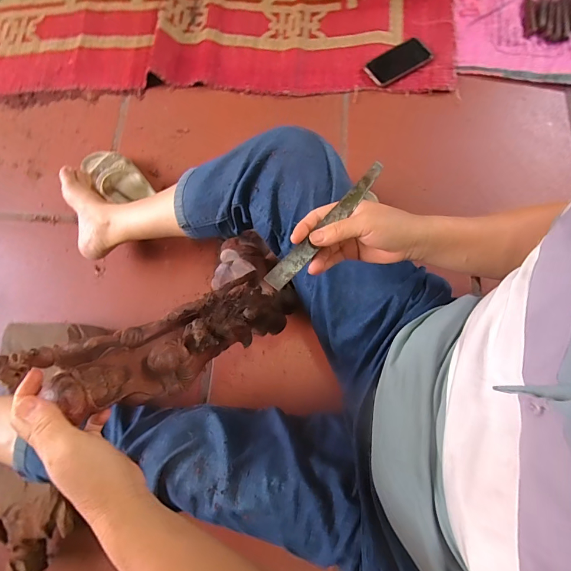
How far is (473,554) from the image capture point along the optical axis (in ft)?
0.66

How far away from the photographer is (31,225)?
2.274ft

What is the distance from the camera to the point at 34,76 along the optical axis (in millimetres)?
771

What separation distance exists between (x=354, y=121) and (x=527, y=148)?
1.219 feet

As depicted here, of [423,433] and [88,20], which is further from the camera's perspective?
[88,20]

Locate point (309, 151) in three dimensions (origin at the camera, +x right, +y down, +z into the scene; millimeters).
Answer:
(31, -177, 436)

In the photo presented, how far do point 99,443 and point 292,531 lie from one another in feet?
0.83

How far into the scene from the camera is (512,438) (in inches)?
8.42

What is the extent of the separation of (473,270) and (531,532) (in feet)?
0.82

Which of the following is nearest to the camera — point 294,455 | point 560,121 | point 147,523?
point 147,523

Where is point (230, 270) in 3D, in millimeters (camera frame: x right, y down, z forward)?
(-93, -25, 559)

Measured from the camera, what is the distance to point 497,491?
0.20 metres

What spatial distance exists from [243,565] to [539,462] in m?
0.23

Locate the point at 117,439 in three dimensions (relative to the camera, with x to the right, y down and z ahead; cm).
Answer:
(-22.2, 20.4, 43.6)

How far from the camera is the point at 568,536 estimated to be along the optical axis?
6.43 inches

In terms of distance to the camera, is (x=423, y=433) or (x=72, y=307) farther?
(x=72, y=307)

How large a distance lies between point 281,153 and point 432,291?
26.5 centimetres

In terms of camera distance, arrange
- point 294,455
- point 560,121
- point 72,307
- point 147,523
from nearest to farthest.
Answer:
point 147,523 < point 294,455 < point 72,307 < point 560,121

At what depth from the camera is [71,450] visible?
9.57 inches

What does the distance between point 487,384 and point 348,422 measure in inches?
9.10

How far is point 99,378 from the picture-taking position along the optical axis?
1.011 ft

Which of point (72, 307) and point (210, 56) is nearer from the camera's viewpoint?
point (72, 307)

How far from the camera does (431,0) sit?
2.618ft
